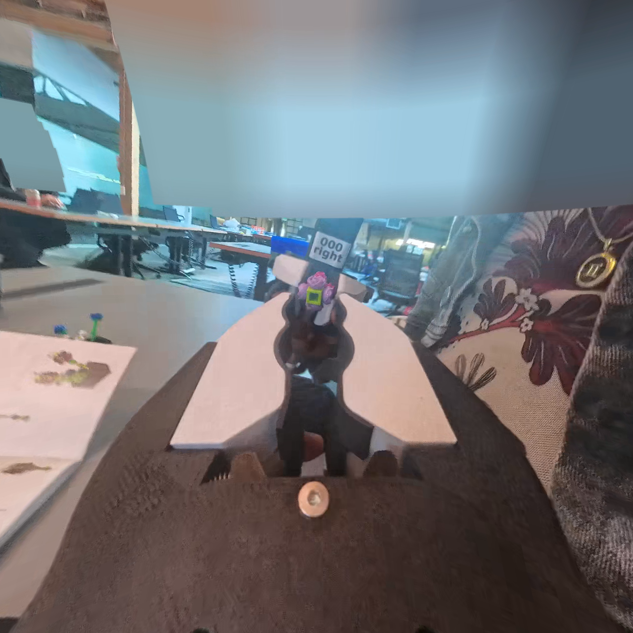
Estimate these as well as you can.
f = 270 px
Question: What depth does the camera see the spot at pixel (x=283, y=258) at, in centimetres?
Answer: The camera is 18 cm from the spot at pixel (x=283, y=258).

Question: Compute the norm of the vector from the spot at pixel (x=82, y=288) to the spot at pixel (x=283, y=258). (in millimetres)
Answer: The distance is about 672 mm.

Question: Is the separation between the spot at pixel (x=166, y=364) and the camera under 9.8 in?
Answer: No.

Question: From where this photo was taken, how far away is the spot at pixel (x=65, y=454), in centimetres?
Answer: Its depth is about 20 cm.

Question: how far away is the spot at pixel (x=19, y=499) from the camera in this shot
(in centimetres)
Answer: It's roughly 17 cm from the lens.

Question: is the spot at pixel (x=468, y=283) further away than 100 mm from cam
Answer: Yes.

